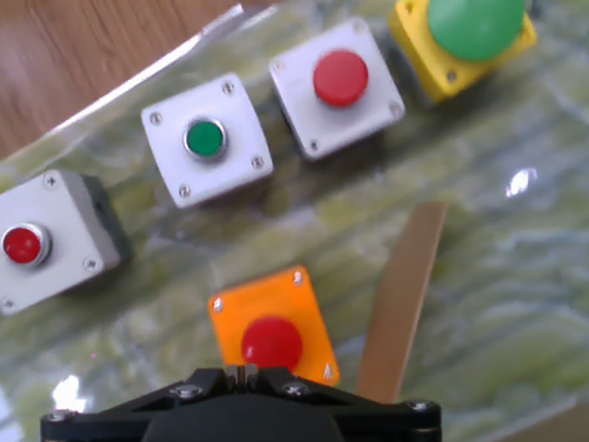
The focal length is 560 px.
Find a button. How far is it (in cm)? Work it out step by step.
Position in the image: (341, 70)
Opposite edges: (341, 50), (341, 106)
Size in pixels = 106 - 50 = 56 px
Physical size ≈ 3.4 cm
Depth = focal length × physical size / size in pixels = 560 × 3.4 / 56 = 34.0 cm
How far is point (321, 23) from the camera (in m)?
0.442
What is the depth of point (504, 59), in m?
0.371
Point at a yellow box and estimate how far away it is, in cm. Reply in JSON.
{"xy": [449, 74], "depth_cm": 37.2}
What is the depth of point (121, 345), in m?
0.452
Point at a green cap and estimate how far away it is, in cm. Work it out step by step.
Position in the image: (474, 25)
Opposite edges: (431, 30), (519, 30)
Size in pixels = 519 - 431 = 88 px
Physical size ≈ 5.3 cm
Depth = focal length × physical size / size in pixels = 560 × 5.3 / 88 = 33.7 cm
